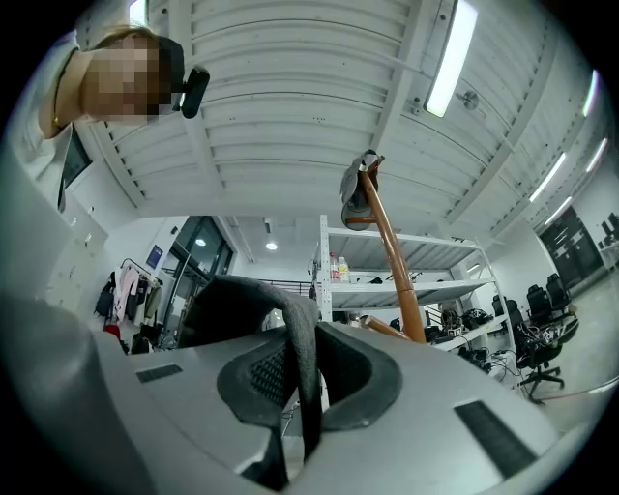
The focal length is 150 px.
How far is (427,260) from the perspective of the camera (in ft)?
4.585

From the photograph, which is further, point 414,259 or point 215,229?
point 215,229

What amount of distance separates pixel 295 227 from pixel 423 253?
4.206 metres

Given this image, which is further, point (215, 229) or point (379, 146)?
point (215, 229)

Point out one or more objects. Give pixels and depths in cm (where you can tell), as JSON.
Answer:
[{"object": "strap", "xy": [298, 341], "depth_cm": 7.9}, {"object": "grey cap", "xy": [358, 192]}]

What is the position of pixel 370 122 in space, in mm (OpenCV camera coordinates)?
(593, -1298, 1146)

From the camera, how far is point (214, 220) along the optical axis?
4727mm

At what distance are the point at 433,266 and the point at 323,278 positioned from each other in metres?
1.656

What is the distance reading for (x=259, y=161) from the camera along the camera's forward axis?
1546mm

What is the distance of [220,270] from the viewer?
5.303 m

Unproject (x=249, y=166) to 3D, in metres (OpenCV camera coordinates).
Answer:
(-0.796, -1.029, 1.587)

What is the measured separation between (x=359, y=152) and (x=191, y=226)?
4852mm

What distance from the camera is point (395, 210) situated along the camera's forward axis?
212.1 centimetres

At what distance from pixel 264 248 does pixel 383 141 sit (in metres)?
6.020

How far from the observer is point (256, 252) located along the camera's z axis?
6440 mm

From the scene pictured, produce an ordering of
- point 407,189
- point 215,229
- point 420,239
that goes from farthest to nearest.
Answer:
point 215,229 > point 407,189 > point 420,239

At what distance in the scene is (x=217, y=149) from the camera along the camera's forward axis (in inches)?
53.20

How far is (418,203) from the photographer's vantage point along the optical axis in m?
1.962
